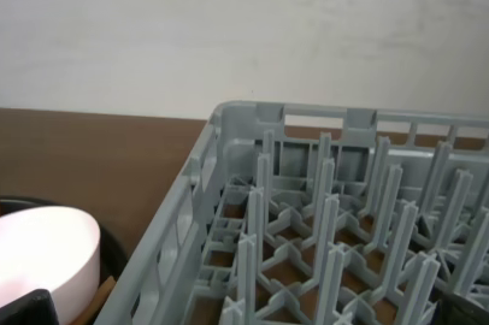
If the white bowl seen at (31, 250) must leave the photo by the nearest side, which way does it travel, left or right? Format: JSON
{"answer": "left"}
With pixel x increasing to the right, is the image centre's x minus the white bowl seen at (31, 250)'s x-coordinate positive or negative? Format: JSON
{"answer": "positive"}
